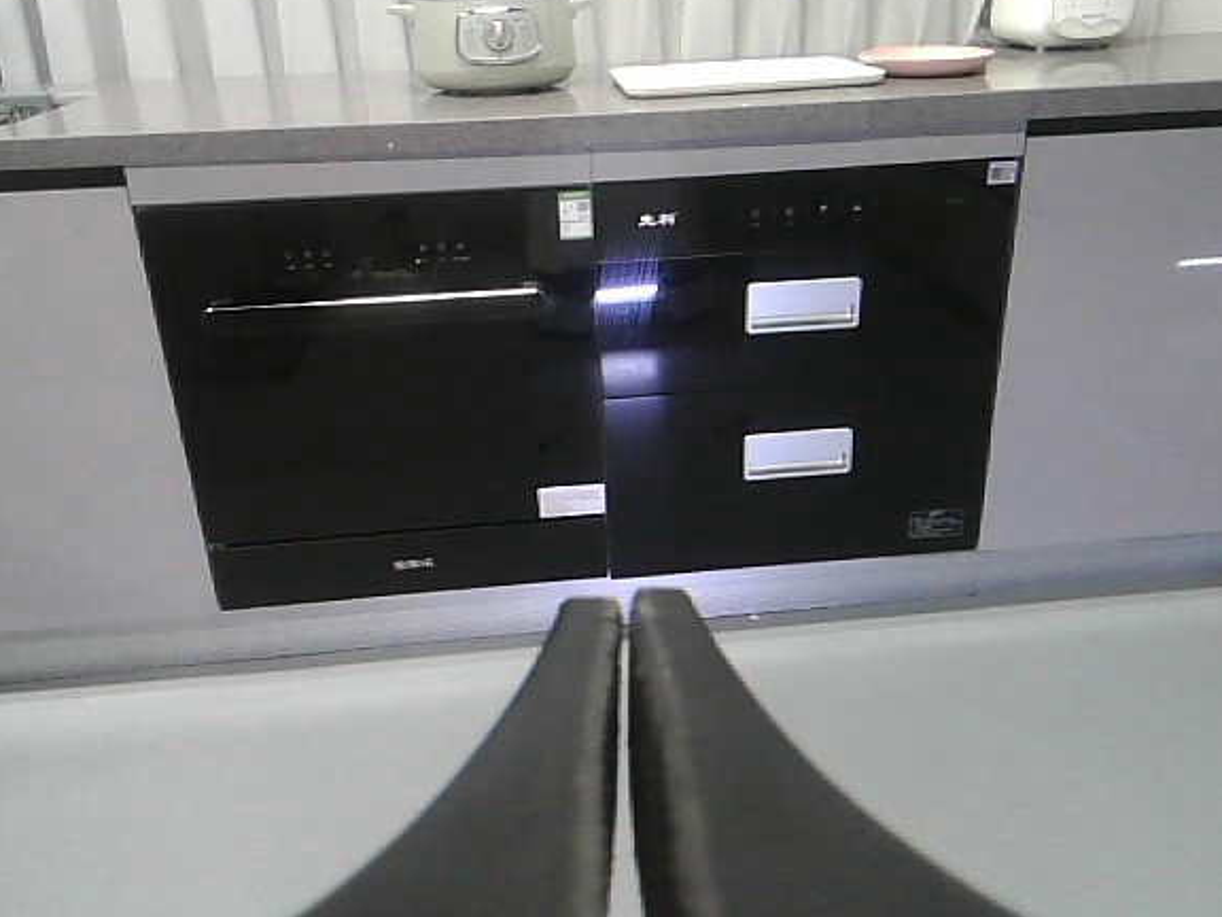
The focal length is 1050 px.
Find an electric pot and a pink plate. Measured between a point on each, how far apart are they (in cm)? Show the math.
Electric pot: pixel (478, 41), depth ≈ 146.7 cm
Pink plate: pixel (930, 60), depth ≈ 150.1 cm
Gap across the image ≈ 63.7 cm
Depth gap = 150.1 - 146.7 = 3.4 cm
Total distance = √(gap across the image² + depth gap²) = √(63.7² + 3.4²) = 63.8 cm
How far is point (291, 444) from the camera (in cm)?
147.7
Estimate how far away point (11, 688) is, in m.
1.59
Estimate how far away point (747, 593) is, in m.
1.68
